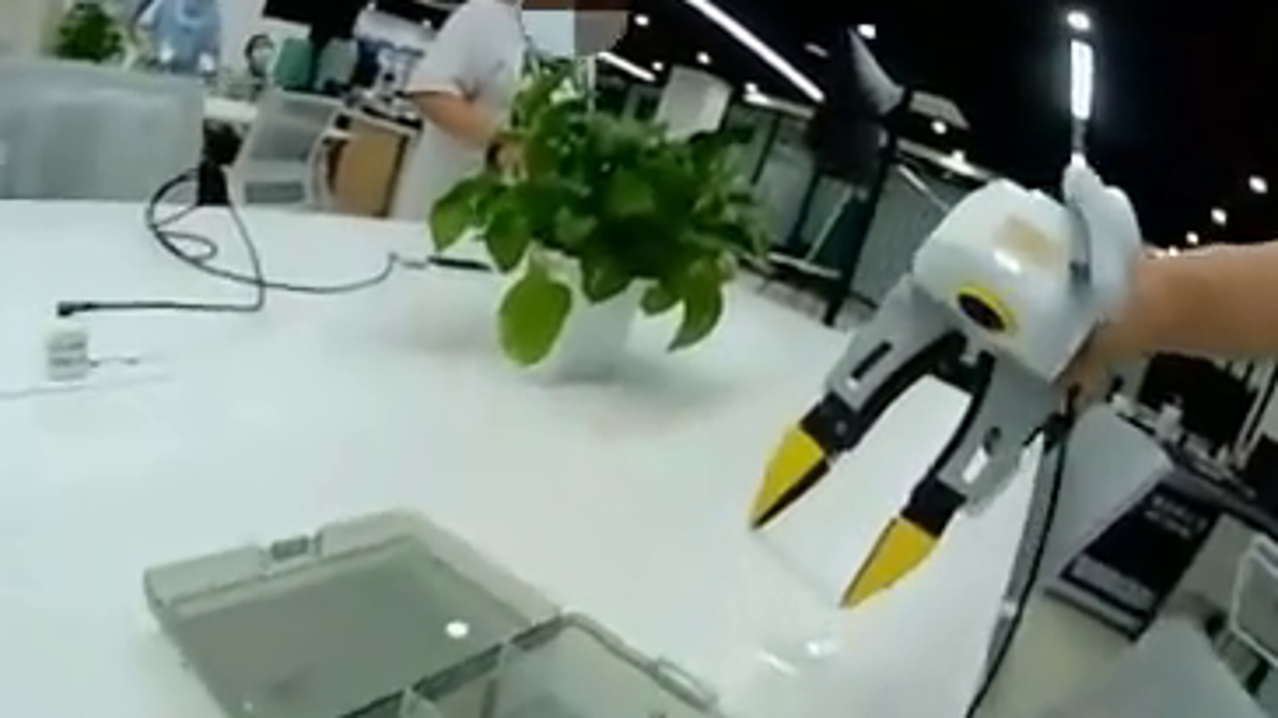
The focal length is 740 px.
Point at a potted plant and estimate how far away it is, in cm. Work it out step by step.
Location: (607, 218)
Edge pixels: (512, 354), (670, 137)
Span in pixels = sqrt((670 - 512)^2 + (354 - 137)^2) = 268 px
Physical span: about 27.6 cm
Distance from the camera = focal length * physical span / span in pixels = 740 * 27.6 / 268 = 76.2 cm
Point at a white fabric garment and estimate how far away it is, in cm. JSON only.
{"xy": [477, 61], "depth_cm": 132.0}
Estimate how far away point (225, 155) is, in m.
2.584
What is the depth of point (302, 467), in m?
0.442
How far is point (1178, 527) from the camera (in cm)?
240.1
